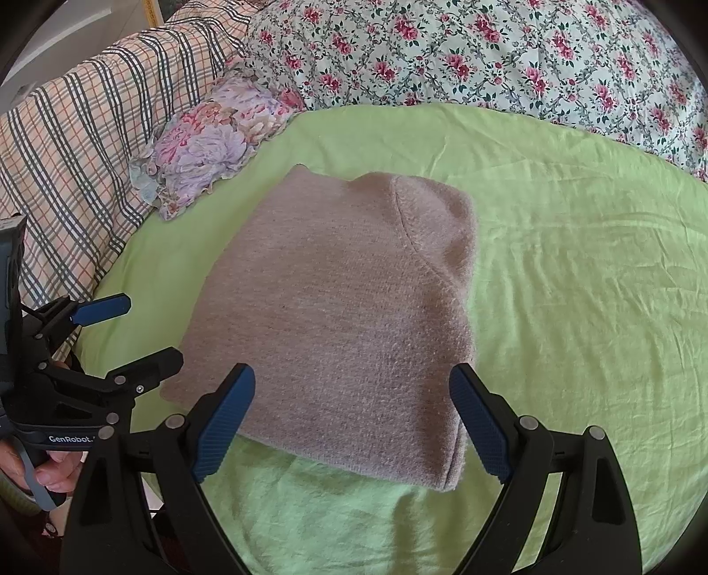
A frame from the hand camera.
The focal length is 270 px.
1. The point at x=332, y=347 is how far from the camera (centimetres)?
17.1
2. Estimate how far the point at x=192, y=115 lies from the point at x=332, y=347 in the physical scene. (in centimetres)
67.7
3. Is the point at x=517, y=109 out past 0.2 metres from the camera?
Yes
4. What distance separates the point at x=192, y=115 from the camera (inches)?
18.9
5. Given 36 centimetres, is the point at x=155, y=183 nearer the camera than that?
No
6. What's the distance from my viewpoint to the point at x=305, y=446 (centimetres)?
14.4
